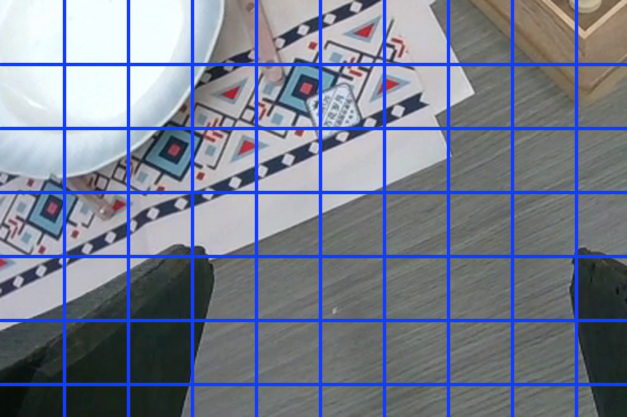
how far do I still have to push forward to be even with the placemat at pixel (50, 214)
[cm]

17 cm.

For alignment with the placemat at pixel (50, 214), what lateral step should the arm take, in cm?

Left by 23 cm.

